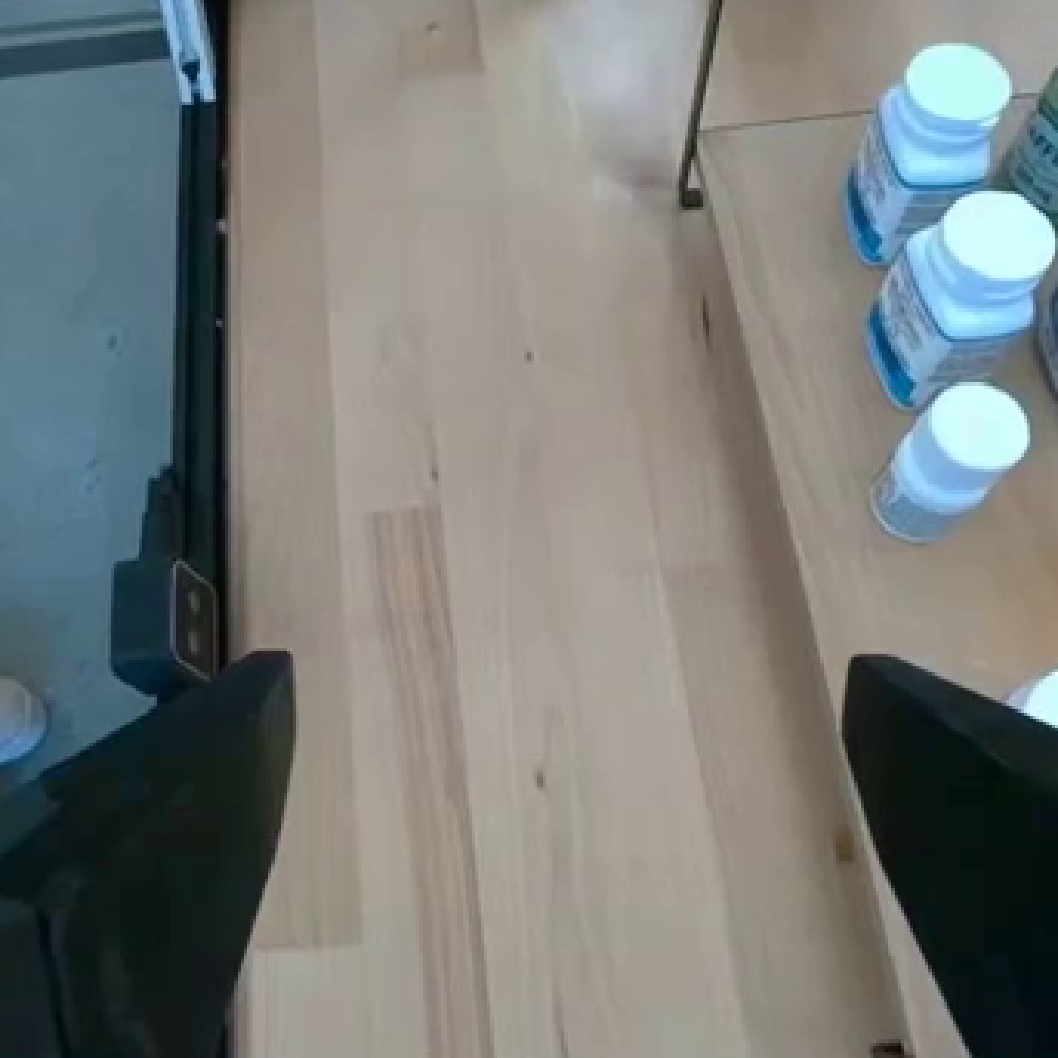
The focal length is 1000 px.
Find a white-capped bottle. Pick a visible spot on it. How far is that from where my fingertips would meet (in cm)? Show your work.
Where the fingertips would meet: at (583, 689), depth: about 10.9 cm
White-capped bottle: at (926, 146), depth: about 38.6 cm
Ahead = object depth - fingertip depth = 38.6 - 10.9 = 27.7 cm
Right of the fingertips: about 16.1 cm
Down from the fingertips: about -16.3 cm
Total distance = sqrt(ahead^2 + right^2 + down^2) = sqrt(27.7^2 + 16.1^2 + (-16.3)^2) = 35.9 cm
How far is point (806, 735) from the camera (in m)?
0.41
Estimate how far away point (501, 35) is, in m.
0.57
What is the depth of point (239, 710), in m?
0.09
